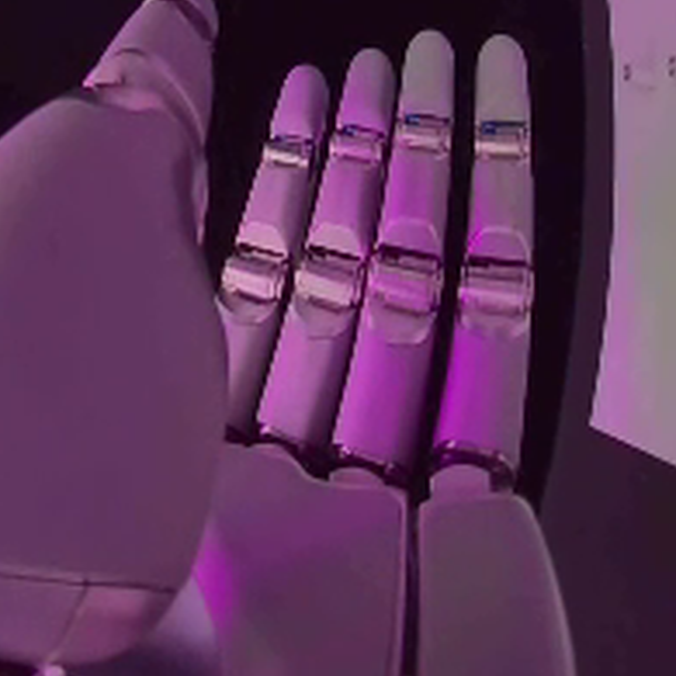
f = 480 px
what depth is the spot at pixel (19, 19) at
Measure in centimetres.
51.2 cm.

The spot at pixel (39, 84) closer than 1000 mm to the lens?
Yes.

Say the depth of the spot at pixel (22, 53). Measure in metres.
0.515 m.

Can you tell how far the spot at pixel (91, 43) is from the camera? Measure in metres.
0.519 m.

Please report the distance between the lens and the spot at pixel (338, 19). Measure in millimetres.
531 mm.

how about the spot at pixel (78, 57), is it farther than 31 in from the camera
No.

